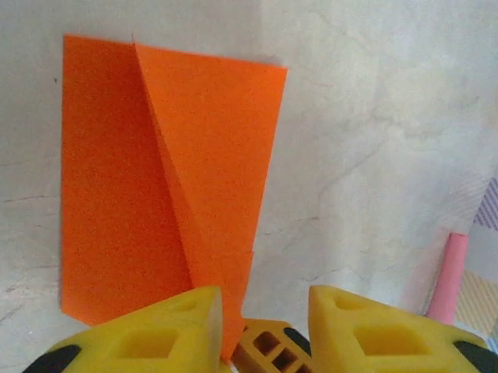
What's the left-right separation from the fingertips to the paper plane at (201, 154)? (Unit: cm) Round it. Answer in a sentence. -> My estimate is 3 cm left.
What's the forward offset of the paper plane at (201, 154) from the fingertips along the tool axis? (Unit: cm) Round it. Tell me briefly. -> 8 cm from the fingertips.
